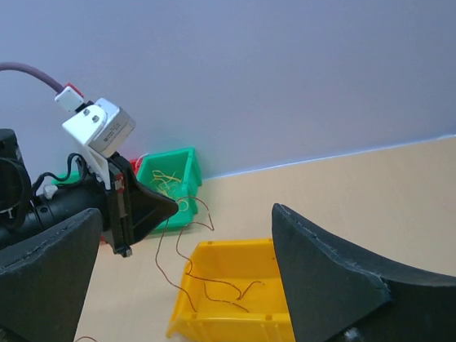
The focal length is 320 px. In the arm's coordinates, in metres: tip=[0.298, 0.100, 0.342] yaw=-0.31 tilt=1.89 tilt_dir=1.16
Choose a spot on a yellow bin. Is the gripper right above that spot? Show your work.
Yellow bin: pixel (237, 300)
Going straight down, the gripper lands: below the picture
Gap right in the picture ≈ -0.034 m
Gap up in the picture ≈ 0.184 m
Picture right, in the arm's axes = (cos(yaw), sin(yaw)) = (cos(-0.31), sin(-0.31)) = (0.952, -0.305)
Picture up, in the arm's axes = (-sin(yaw), cos(yaw)) = (0.305, 0.952)
Move = gap right × picture right + gap up × picture up = -0.034 × (0.952, -0.305) + 0.184 × (0.305, 0.952) = (0.024, 0.186) m
New position = tip + move = (0.298, 0.100) + (0.024, 0.186) = (0.322, 0.286) m
Length of the move = √(0.024² + 0.186²) = 0.188 m
Lined up (within 0.02 m)? 0.188 ≥ 0.02, so no
